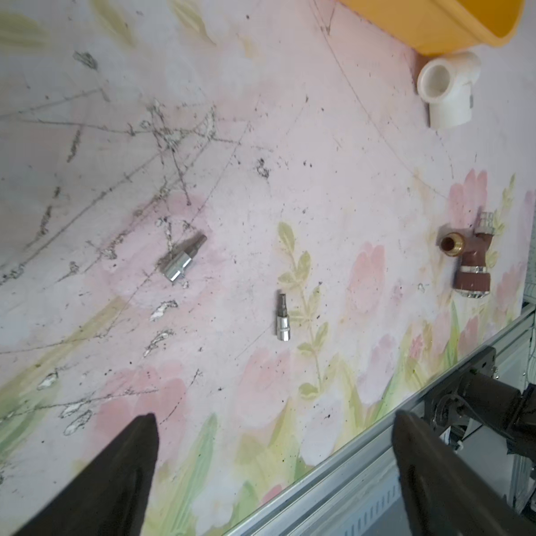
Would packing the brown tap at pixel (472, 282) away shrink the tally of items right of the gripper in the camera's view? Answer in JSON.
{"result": "yes"}
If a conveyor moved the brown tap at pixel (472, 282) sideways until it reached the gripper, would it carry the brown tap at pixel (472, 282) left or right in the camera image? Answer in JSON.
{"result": "left"}
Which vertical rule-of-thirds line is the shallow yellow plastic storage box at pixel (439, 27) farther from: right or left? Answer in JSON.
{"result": "left"}
